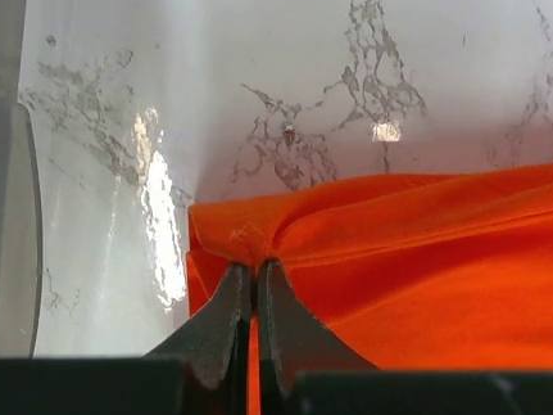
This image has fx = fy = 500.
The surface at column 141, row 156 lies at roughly 187 mm from the camera.
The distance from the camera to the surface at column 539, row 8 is 180 mm.
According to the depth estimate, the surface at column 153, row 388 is 33 mm from the camera.
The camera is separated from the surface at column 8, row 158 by 183 mm.
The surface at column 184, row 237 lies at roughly 199 mm from the camera.
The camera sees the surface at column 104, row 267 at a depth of 201 mm.
